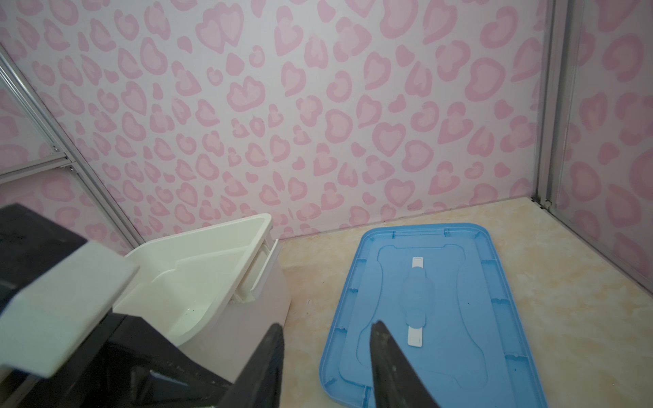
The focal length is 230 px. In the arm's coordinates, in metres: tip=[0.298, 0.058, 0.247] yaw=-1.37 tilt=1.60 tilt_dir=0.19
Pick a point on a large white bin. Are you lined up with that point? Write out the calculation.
Large white bin: at (248, 318)
Where the gripper would land if lowered vertically: below the picture
Error right in the picture ≈ -0.146 m
Error up in the picture ≈ 0.150 m
Picture right, in the arm's axes = (cos(yaw), sin(yaw)) = (cos(-1.37), sin(-1.37)) = (0.199, -0.980)
Picture up, in the arm's axes = (-sin(yaw), cos(yaw)) = (0.980, 0.199)
Move = error right · picture right + error up · picture up = -0.146 · (0.199, -0.980) + 0.150 · (0.980, 0.199) = (0.118, 0.173) m
Target = tip + move = (0.298, 0.058) + (0.118, 0.173) = (0.416, 0.231) m
Length of the move = √(0.118² + 0.173²) = 0.209 m
Lined up (within 0.02 m)? 0.209 ≥ 0.02, so no
